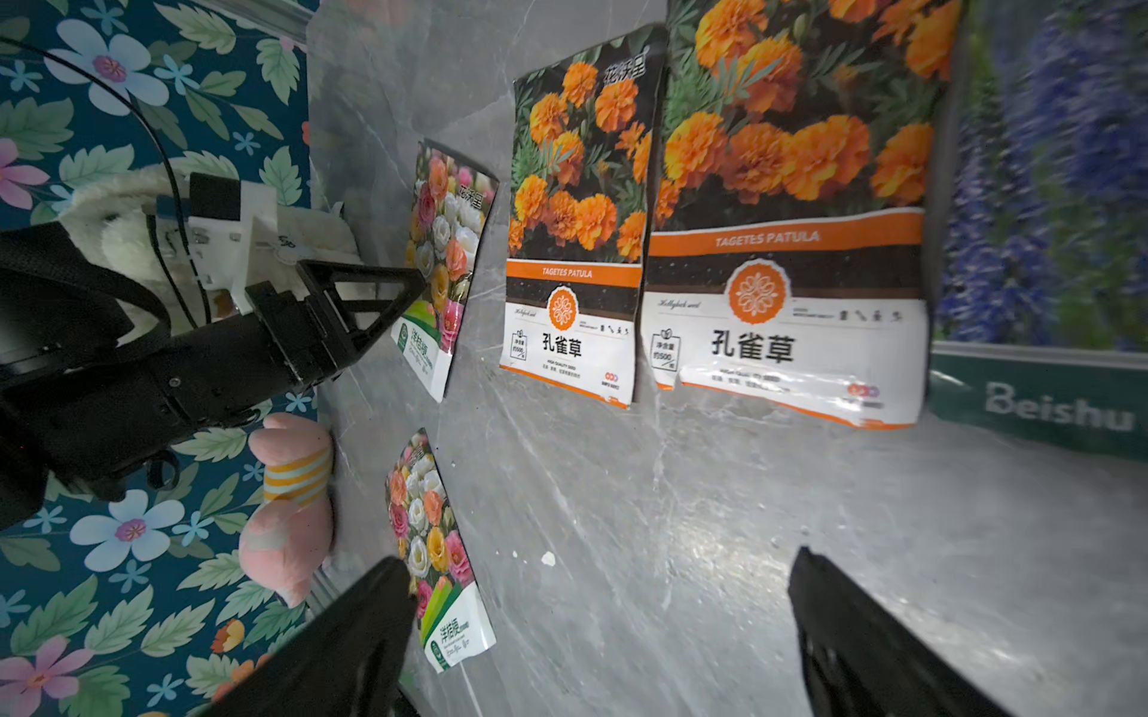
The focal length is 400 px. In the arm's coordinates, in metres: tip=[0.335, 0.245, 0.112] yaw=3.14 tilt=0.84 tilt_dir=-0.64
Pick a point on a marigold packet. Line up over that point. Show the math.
Marigold packet: at (783, 307)
Where the gripper would land: (759, 483)
Error right in the image: about 0.010 m
Error up in the image: about 0.069 m
Image right, in the arm's axes = (cos(yaw), sin(yaw)) = (cos(3.14), sin(3.14)) = (-1.000, 0.002)
Image up, in the arm's axes = (-sin(yaw), cos(yaw)) = (-0.002, -1.000)
Move = error right * image right + error up * image up = 0.010 * (-1.000, 0.002) + 0.069 * (-0.002, -1.000) = (-0.010, -0.069) m
Target = tip + move = (0.335, 0.245) + (-0.010, -0.069) = (0.325, 0.176) m
Distance to move = sqrt((-0.010)^2 + (-0.069)^2) = 0.070 m
Lined up to begin with (within 0.02 m)? 0.070 >= 0.02, so no
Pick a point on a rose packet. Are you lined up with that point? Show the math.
Rose packet: at (452, 623)
Where the gripper would land: (759, 483)
Error right in the image: about -0.252 m
Error up in the image: about -0.163 m
Image right, in the arm's axes = (cos(yaw), sin(yaw)) = (cos(3.14), sin(3.14)) = (-1.000, 0.002)
Image up, in the arm's axes = (-sin(yaw), cos(yaw)) = (-0.002, -1.000)
Move = error right * image right + error up * image up = -0.252 * (-1.000, 0.002) + (-0.163) * (-0.002, -1.000) = (0.252, 0.162) m
Target = tip + move = (0.335, 0.245) + (0.252, 0.162) = (0.587, 0.407) m
Distance to move = sqrt(0.252^2 + 0.162^2) = 0.300 m
Lined up (within 0.02 m)? 0.300 >= 0.02, so no
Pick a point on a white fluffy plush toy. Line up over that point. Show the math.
White fluffy plush toy: at (117, 207)
Where the gripper would land: (759, 483)
Error right in the image: about -0.387 m
Error up in the image: about 0.146 m
Image right, in the arm's axes = (cos(yaw), sin(yaw)) = (cos(3.14), sin(3.14)) = (-1.000, 0.002)
Image up, in the arm's axes = (-sin(yaw), cos(yaw)) = (-0.002, -1.000)
Move = error right * image right + error up * image up = -0.387 * (-1.000, 0.002) + 0.146 * (-0.002, -1.000) = (0.387, -0.147) m
Target = tip + move = (0.335, 0.245) + (0.387, -0.147) = (0.722, 0.098) m
Distance to move = sqrt(0.387^2 + (-0.147)^2) = 0.414 m
Lined up to begin with (within 0.02 m)? 0.414 >= 0.02, so no
